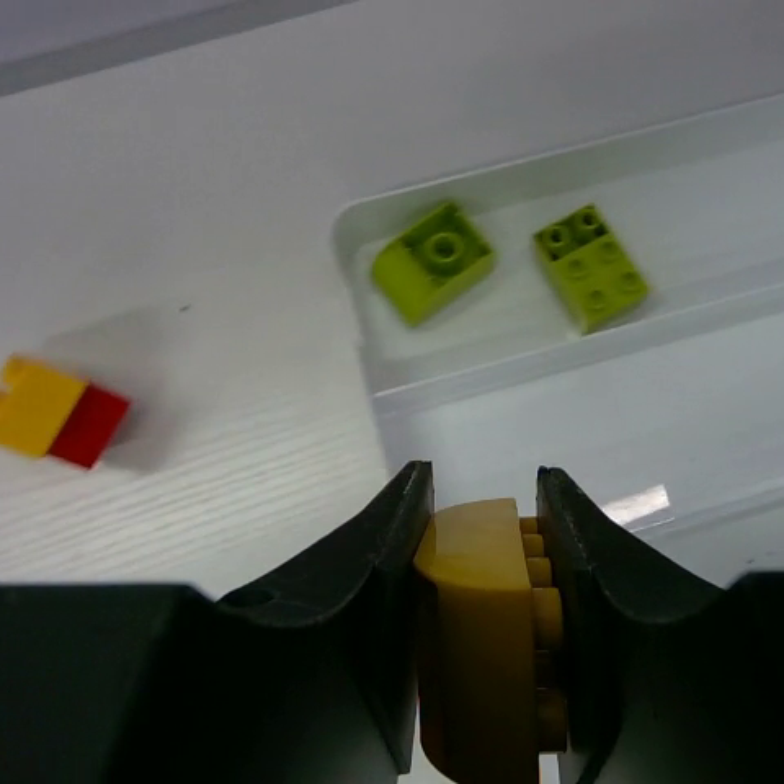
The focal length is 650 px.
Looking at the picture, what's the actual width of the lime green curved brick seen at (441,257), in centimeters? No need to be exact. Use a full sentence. Side to side, the width of the lime green curved brick seen at (441,257) is about 5 cm.
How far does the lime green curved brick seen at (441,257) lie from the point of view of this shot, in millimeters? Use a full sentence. The lime green curved brick seen at (441,257) lies at roughly 277 mm from the camera.
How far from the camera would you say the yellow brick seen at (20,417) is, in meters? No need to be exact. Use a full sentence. Relative to the camera, the yellow brick seen at (20,417) sits at a depth of 0.22 m.
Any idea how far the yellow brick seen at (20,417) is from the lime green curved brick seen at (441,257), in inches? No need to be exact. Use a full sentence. A straight line from the yellow brick seen at (20,417) to the lime green curved brick seen at (441,257) would be 7 in long.
